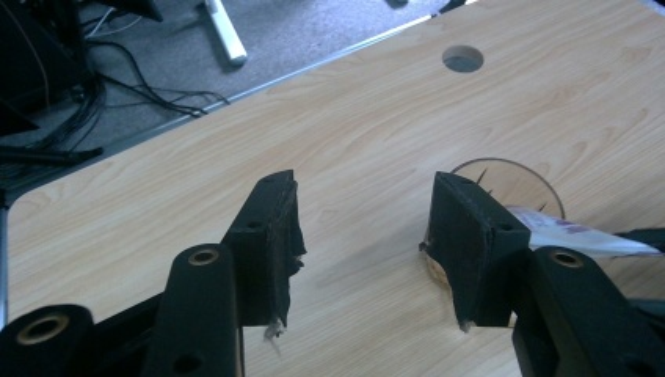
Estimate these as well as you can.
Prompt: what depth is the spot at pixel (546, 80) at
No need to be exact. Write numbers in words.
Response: three hundred ninety-two millimetres

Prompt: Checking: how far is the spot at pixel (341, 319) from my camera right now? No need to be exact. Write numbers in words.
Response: two hundred eighty-nine millimetres

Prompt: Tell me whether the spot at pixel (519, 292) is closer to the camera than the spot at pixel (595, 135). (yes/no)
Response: yes

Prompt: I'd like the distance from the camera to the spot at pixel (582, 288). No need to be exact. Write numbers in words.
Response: sixty-one millimetres

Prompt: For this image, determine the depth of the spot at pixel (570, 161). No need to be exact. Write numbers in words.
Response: three hundred forty millimetres

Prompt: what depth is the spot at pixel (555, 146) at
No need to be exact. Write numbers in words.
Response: three hundred forty-nine millimetres

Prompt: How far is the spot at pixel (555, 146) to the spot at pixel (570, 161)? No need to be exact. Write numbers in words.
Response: twenty millimetres

